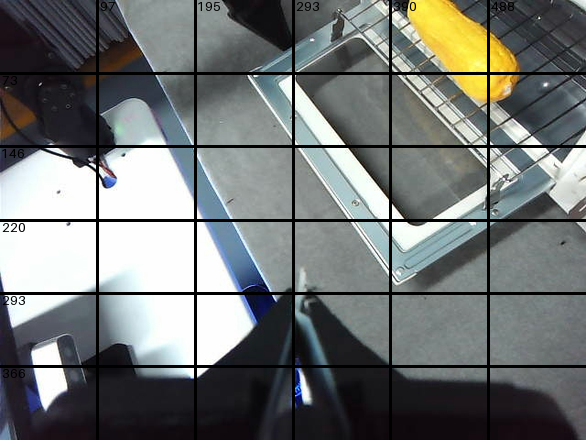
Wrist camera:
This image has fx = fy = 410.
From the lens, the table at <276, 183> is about 460 mm away.
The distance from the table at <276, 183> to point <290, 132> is 62 mm.
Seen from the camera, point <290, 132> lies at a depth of 427 mm.
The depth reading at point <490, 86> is 329 mm.
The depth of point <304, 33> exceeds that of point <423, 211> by 114 mm.
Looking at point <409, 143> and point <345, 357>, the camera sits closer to point <345, 357>.
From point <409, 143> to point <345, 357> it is 389 mm.
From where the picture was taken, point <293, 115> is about 435 mm away.
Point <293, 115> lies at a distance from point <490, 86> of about 190 mm.
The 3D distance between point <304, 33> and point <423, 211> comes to 282 mm.
